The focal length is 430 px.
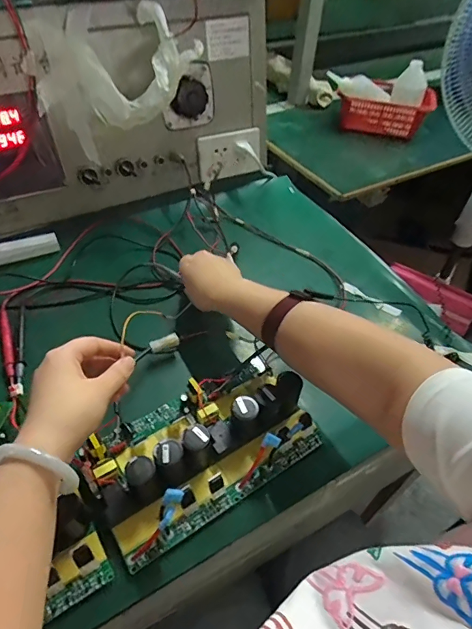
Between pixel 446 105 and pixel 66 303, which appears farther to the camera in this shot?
pixel 446 105

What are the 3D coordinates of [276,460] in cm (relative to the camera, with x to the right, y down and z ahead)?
(4.4, 16.0, 46.7)

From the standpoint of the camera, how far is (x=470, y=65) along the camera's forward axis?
68.8 cm

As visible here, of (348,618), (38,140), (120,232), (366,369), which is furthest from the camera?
(120,232)

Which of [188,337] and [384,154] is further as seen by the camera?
[384,154]

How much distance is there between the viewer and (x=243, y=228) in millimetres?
723

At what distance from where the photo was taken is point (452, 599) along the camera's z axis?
0.248m

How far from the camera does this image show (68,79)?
59.5cm

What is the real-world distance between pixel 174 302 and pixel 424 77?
2.301ft

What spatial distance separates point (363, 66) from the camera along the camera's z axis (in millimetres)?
1034

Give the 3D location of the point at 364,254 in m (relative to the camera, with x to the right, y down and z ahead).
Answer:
(0.205, -0.096, 0.695)

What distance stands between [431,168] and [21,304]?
2.792 ft

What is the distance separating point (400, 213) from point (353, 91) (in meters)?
0.438

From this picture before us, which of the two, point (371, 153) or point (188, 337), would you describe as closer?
point (188, 337)

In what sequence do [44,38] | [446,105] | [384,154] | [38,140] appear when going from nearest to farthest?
1. [44,38]
2. [38,140]
3. [446,105]
4. [384,154]

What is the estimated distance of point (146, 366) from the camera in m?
0.541

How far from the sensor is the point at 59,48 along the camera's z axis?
0.572m

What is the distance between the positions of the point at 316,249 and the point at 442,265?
86.2 centimetres

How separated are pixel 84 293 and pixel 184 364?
188 millimetres

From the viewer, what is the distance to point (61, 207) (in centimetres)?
67.7

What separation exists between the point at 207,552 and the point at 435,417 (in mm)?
253

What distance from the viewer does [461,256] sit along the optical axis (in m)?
1.331

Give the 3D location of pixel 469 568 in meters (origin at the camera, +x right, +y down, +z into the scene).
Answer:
(0.136, 0.149, 0.249)
